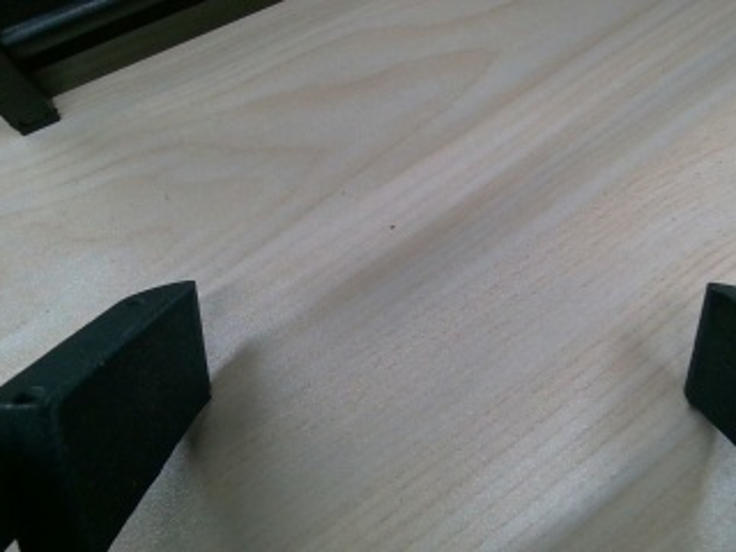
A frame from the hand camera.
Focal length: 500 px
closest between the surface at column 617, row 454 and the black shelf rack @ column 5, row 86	surface at column 617, row 454
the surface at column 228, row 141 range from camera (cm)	19.9
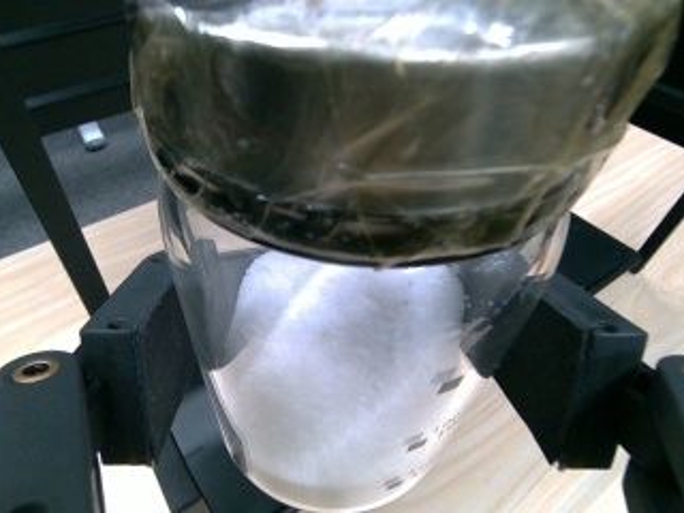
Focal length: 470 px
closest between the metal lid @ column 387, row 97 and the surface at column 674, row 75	metal lid @ column 387, row 97
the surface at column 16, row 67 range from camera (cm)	18.2
